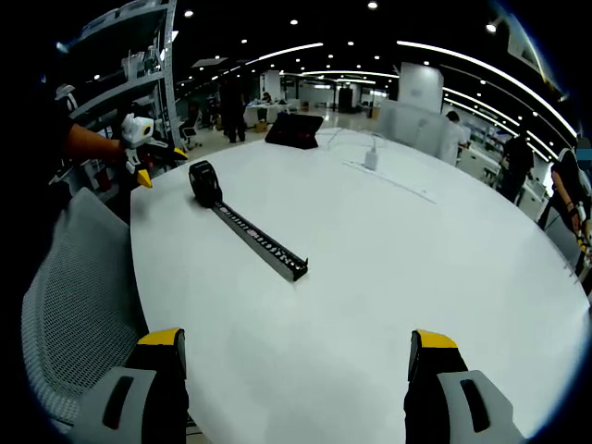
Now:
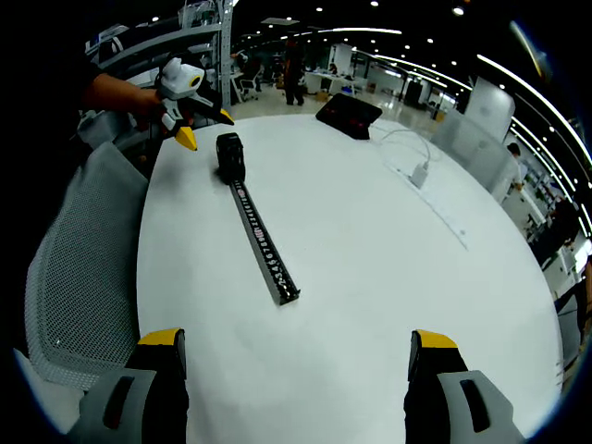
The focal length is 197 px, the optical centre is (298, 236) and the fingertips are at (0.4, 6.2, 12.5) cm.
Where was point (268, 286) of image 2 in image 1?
[276, 269]
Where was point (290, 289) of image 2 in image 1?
[298, 264]
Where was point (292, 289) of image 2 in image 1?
[299, 263]
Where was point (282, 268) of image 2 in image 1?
[284, 251]
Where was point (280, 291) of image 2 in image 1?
[290, 268]
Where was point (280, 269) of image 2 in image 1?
[283, 252]
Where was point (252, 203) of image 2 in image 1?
[236, 213]
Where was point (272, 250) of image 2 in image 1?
[269, 241]
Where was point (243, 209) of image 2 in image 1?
[231, 220]
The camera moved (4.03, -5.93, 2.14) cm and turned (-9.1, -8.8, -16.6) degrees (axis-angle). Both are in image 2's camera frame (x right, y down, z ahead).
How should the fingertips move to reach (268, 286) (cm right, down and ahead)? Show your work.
Match in image 1: (276, 269)
Lens distortion: small
With the camera's turn undone = (276, 269) rotated by (9.1, 8.8, 16.6) degrees = (302, 234)
Shift in y = 234 - 286 = -52 px
Pixels from centre = 234 - 236 = -2 px
Depth = (focal length · move down - pixels from centre · move ahead) / shift = (197 · (-5.93) - (-2) · 2.14) / (-52) = (-1168.21 - (-4.28)) / (-52) = -1163.93 / (-52) = 22.4 cm
Right of the camera ≈ -3.5 cm
Down from the camera ≈ 5.9 cm
Offset = (right, down, depth) - fingertips = (-3.5, 5.9, 22.4) - (0.4, 6.2, 12.5) = (-3.9, -0.3, 9.9) cm
Between the fingers? no
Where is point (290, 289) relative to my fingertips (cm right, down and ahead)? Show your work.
Match in image 1: (298, 264)
Lens distortion: small
With the camera's turn undone = (298, 264) rotated by (9.1, 8.8, 16.6) degrees = (324, 236)
Shift in y = 236 - 289 = -53 px
Pixels from centre = 236 - 236 = 0 px
Depth = (focal length · move down - pixels from centre · move ahead) / shift = (197 · (-5.93) - 0 · 2.14) / (-53) = (-1168.21 - 0) / (-53) = -1168.21 / (-53) = 22.0 cm
Right of the camera ≈ -0.8 cm
Down from the camera ≈ 6.2 cm
Offset = (right, down, depth) - fingertips = (-0.8, 6.2, 22.0) - (0.4, 6.2, 12.5) = (-1.2, 0.0, 9.5) cm
Between the fingers? no
